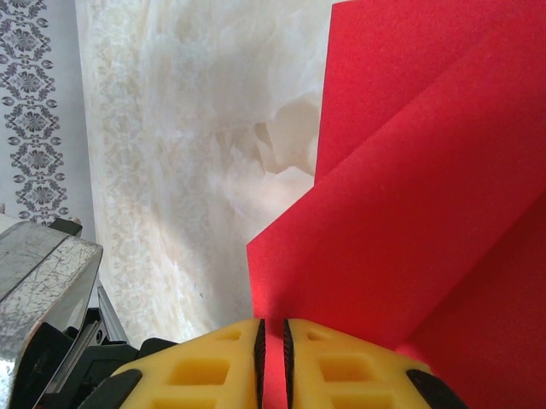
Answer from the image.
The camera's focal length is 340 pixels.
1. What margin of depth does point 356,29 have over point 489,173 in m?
0.024 m.
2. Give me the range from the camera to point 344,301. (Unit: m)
0.091 m.
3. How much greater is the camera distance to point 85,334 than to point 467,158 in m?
0.076 m.
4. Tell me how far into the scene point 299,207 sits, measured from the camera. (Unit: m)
0.097 m.
